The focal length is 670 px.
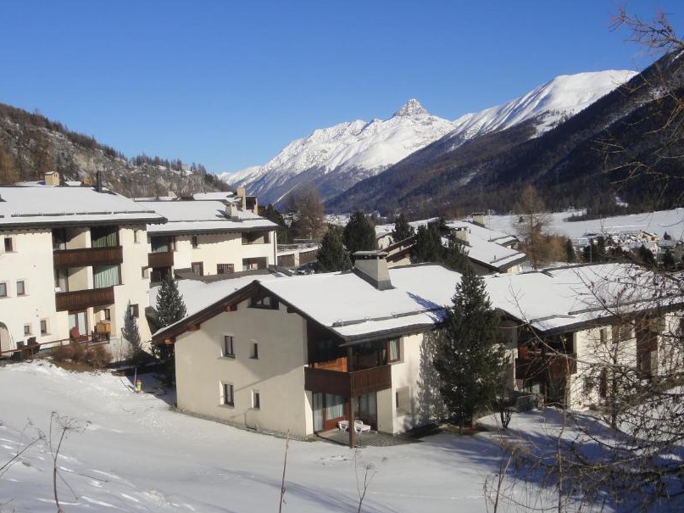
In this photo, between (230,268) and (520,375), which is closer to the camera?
(520,375)

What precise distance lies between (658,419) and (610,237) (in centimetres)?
209

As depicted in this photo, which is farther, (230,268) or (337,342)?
(230,268)

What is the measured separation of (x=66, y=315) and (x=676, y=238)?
35814 millimetres

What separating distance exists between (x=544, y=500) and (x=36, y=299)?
2976 centimetres

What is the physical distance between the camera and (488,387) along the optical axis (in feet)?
79.6

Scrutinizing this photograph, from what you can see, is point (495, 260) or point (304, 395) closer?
point (304, 395)

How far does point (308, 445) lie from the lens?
2398 centimetres

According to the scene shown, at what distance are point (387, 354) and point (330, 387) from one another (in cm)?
276

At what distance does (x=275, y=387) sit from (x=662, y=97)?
70.7 ft

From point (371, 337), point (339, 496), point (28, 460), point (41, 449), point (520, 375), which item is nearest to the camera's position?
point (28, 460)

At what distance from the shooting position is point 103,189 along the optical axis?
1862 inches

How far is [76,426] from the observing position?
2274 cm

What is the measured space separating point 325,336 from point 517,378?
30.1ft

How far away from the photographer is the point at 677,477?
7.15 metres

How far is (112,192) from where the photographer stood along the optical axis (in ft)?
160

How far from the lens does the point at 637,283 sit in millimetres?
7080

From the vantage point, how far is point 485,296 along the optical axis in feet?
84.9

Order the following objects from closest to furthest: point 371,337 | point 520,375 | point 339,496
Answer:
point 339,496
point 371,337
point 520,375

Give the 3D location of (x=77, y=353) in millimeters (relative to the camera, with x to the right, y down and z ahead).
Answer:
(-13524, 4939, 33940)

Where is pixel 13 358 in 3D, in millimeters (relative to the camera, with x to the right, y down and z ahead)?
(-16318, 5056, 32914)

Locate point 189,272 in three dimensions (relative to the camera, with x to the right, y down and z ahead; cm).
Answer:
(-1185, 126, 5204)

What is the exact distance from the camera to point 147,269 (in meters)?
43.2
